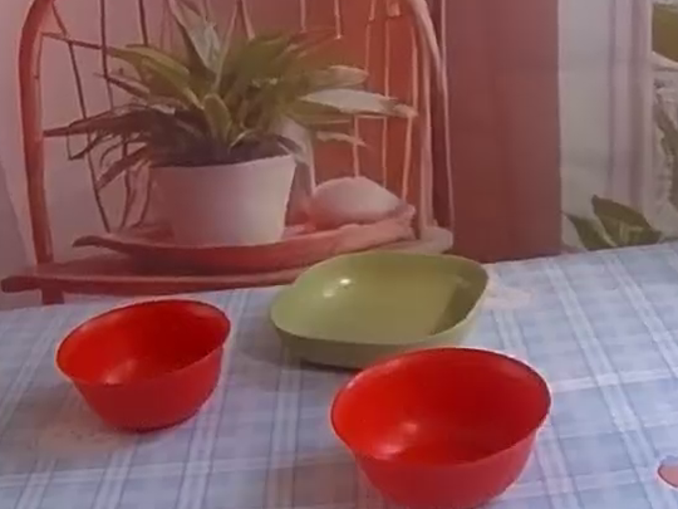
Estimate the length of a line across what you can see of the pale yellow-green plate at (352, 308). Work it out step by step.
Actual span ≈ 16.3 cm
Edge pixels: (278, 331), (487, 276)
Span in pixels = √((487 − 278)² + (331 − 276)²) = 216 px
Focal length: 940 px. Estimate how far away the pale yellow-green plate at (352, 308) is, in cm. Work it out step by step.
Depth = focal length × actual span / span in pixels = 940 × 16.3 / 216 = 70.9 cm
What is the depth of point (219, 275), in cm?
93.3
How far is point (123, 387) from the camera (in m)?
0.55
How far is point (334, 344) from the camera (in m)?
0.62
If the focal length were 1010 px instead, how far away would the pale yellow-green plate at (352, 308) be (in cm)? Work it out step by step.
Depth = focal length × actual span / span in pixels = 1010 × 16.3 / 216 = 76.2 cm
